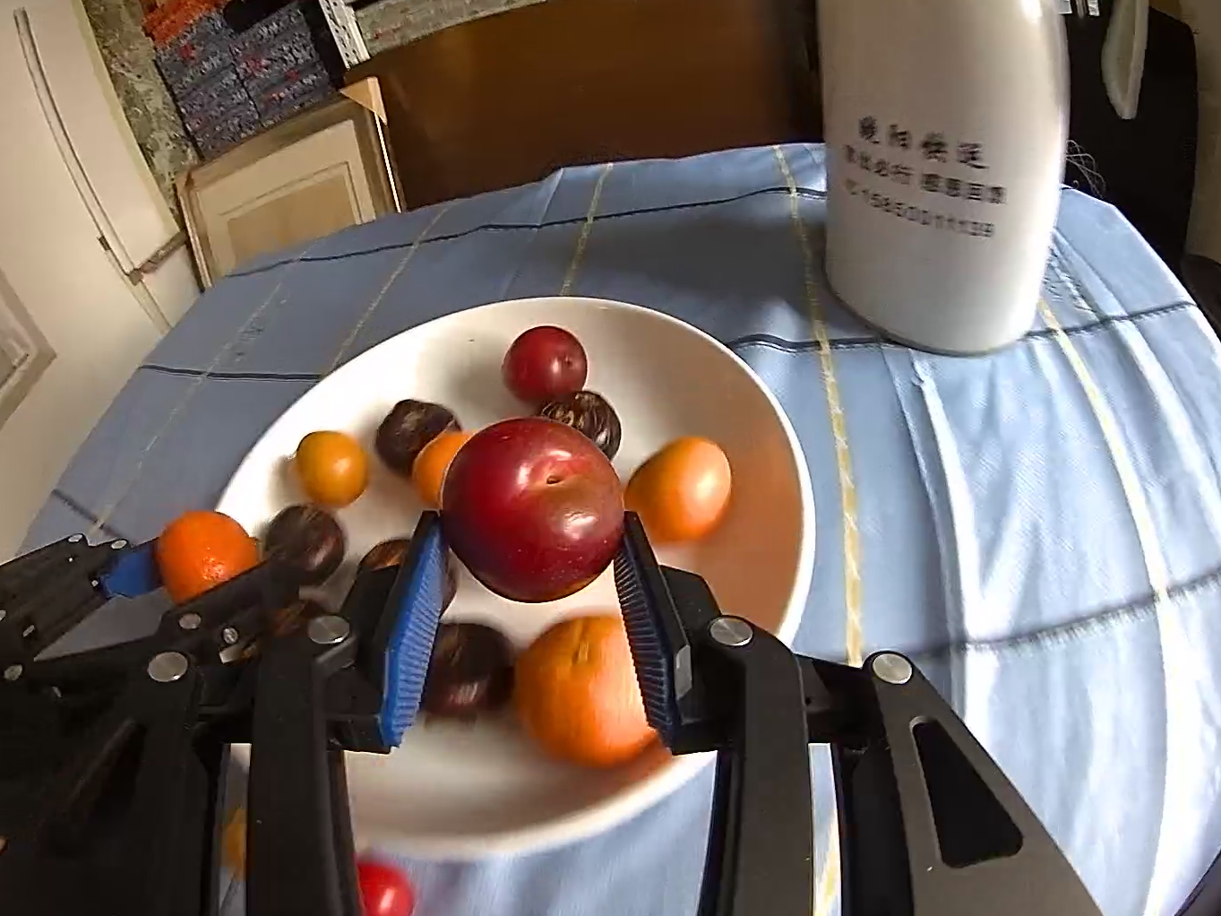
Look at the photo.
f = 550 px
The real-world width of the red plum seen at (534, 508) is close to 39 mm.
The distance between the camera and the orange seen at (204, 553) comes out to 150 mm.
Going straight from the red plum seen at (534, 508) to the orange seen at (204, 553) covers 118 mm.
